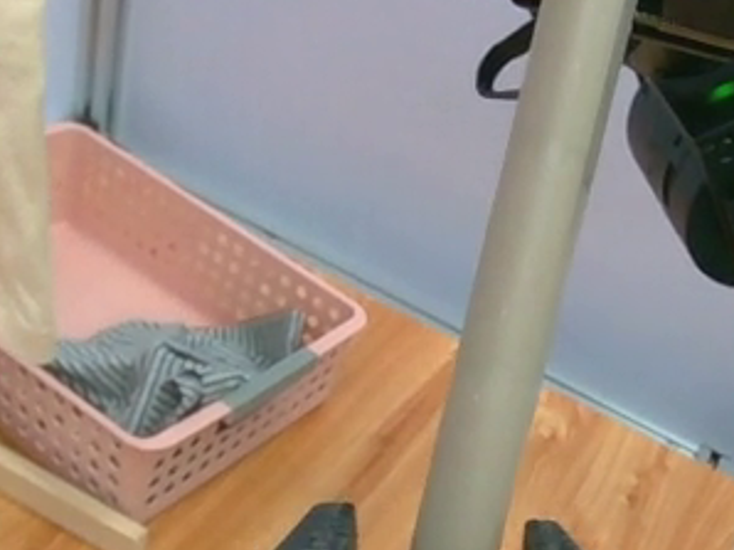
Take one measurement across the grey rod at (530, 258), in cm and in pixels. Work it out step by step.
Real span ≈ 1.1 cm
Endpoints: (483, 247), (567, 268)
Apparent span = √((567 − 483)² + (268 − 247)²) = 87 px
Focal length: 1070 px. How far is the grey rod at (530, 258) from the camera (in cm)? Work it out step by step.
Distance = focal length × real span / apparent span = 1070 × 1.1 / 87 = 13.5 cm
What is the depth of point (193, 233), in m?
0.774
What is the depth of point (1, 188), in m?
0.403
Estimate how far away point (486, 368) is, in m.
0.129
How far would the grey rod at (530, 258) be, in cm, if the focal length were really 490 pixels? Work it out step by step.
Distance = focal length × real span / apparent span = 490 × 1.1 / 87 = 6.2 cm
